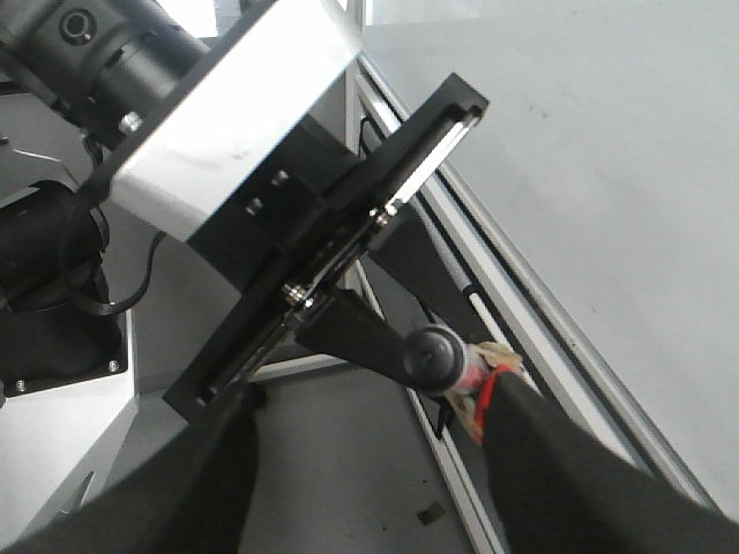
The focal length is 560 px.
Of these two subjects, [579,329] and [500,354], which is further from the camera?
[579,329]

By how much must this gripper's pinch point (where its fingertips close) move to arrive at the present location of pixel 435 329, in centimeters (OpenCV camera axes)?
(1.3, -1.7, 1.0)

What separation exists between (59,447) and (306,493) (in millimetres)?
809

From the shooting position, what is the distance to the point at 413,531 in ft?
3.688

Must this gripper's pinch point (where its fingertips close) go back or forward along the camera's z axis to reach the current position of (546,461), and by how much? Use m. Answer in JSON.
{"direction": "back", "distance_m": 0.031}

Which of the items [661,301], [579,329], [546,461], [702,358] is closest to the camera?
[546,461]

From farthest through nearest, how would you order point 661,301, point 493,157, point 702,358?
point 493,157
point 661,301
point 702,358

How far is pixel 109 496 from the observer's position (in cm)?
7.3

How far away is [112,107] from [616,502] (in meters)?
0.196

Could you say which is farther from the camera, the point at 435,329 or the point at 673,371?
the point at 673,371

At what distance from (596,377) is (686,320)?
0.097m

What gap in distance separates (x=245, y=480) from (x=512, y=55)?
16.23 inches

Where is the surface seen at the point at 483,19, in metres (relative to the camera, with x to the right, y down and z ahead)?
(0.091, -0.205, 0.474)

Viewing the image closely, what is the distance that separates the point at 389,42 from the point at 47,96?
1.858 feet

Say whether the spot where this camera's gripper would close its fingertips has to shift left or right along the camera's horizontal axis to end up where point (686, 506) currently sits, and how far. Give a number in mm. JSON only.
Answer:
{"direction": "right", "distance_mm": 37}

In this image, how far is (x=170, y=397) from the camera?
0.657 feet

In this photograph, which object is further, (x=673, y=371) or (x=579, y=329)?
(x=579, y=329)

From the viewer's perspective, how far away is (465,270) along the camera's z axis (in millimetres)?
611

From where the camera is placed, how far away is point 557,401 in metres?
0.456

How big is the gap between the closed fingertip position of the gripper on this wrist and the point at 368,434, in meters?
1.215

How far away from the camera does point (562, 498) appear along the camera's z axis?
80 mm

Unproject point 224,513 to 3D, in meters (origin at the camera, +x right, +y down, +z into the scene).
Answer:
(-0.024, 0.040, 0.093)

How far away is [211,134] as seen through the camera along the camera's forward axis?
0.406 feet

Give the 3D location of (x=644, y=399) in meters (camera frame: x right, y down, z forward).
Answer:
(0.168, 0.084, 0.354)

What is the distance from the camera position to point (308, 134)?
19.7cm

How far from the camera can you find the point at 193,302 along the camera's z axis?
1.136 m

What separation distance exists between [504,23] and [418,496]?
0.992m
